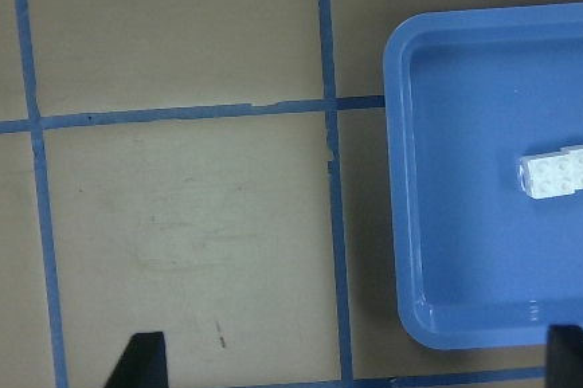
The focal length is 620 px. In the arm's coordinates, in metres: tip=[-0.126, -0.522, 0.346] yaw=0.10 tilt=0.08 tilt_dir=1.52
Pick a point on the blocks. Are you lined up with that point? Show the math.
Blocks: at (564, 172)
Spot straight below the gripper: (317, 173)
Offset right in the image ~ 0.195 m
Offset up in the image ~ 0.000 m
Image right, in the arm's axes = (cos(yaw), sin(yaw)) = (cos(0.10), sin(0.10)) = (0.995, 0.100)
Image up, in the arm's axes = (-sin(yaw), cos(yaw)) = (-0.100, 0.995)
Move = offset right * image right + offset up * image up = 0.195 * (0.995, 0.100) + 0.000 * (-0.100, 0.995) = (0.194, 0.020) m
Goal = tip + move = (-0.126, -0.522) + (0.194, 0.020) = (0.068, -0.502) m
Length of the move = sqrt(0.194**2 + 0.020**2) = 0.195 m
Lined up (within 0.02 m)? 0.195 >= 0.02, so no
